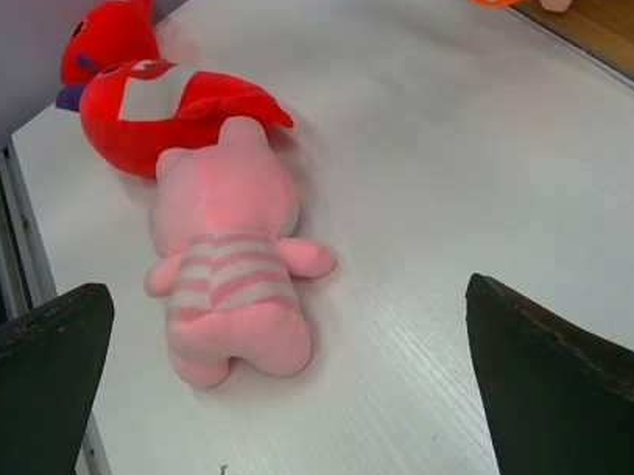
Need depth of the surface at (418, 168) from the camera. I'd say 46.6 centimeters.
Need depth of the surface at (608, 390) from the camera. I'd say 8.1 centimeters.
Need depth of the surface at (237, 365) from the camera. I'd say 43.2 centimeters.
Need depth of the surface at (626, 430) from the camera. I'd say 7.5 centimeters.
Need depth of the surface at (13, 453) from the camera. I'd say 10.0 centimeters.
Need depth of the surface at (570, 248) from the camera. I'd say 38.1 centimeters.
